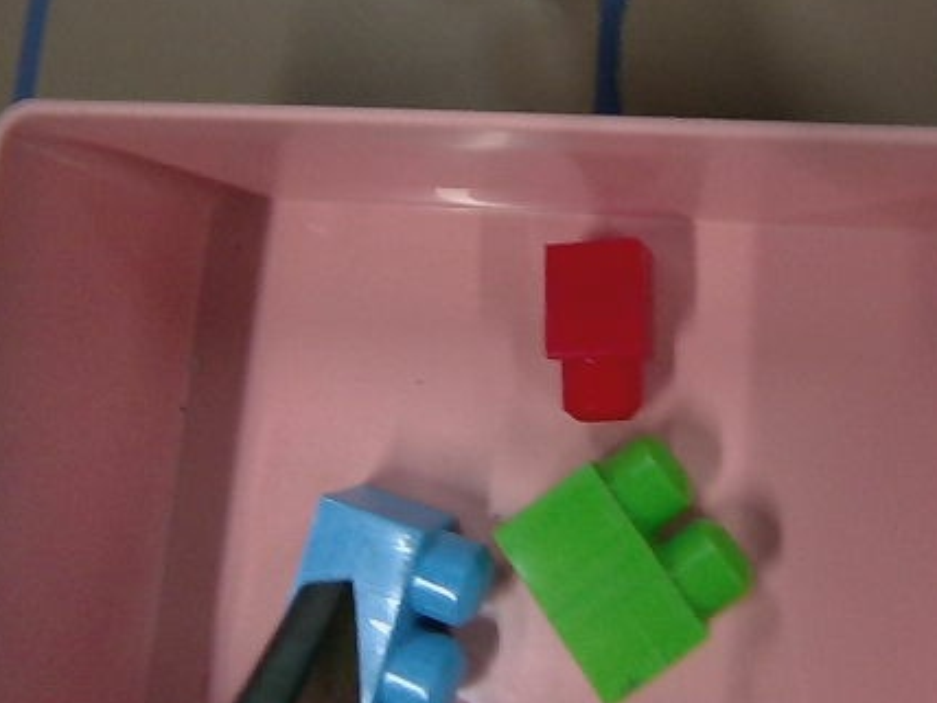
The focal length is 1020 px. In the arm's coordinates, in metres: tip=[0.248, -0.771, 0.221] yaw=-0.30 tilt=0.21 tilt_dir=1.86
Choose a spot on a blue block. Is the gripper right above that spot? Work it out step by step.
Blue block: pixel (419, 577)
Where the gripper would land: (691, 433)
Error right in the image ≈ -0.089 m
Error up in the image ≈ -0.042 m
Image right, in the arm's axes = (cos(yaw), sin(yaw)) = (cos(-0.30), sin(-0.30)) = (0.955, -0.296)
Image up, in the arm's axes = (-sin(yaw), cos(yaw)) = (0.296, 0.955)
Move = error right × image right + error up × image up = -0.089 × (0.955, -0.296) + (-0.042) × (0.296, 0.955) = (-0.097, -0.014) m
New position = tip + move = (0.248, -0.771) + (-0.097, -0.014) = (0.151, -0.785) m
Length of the move = √((-0.097)² + (-0.014)²) = 0.098 m
Lined up (within 0.02 m)? 0.098 ≥ 0.02, so no
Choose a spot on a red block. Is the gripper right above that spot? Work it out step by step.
Red block: pixel (594, 281)
Where the gripper would land: (691, 433)
Error right in the image ≈ -0.030 m
Error up in the image ≈ 0.053 m
Image right, in the arm's axes = (cos(yaw), sin(yaw)) = (cos(-0.30), sin(-0.30)) = (0.955, -0.296)
Image up, in the arm's axes = (-sin(yaw), cos(yaw)) = (0.296, 0.955)
Move = error right × image right + error up × image up = -0.030 × (0.955, -0.296) + 0.053 × (0.296, 0.955) = (-0.013, 0.059) m
New position = tip + move = (0.248, -0.771) + (-0.013, 0.059) = (0.235, -0.712) m
Length of the move = √((-0.013)² + 0.059²) = 0.060 m
Lined up (within 0.02 m)? 0.060 ≥ 0.02, so no
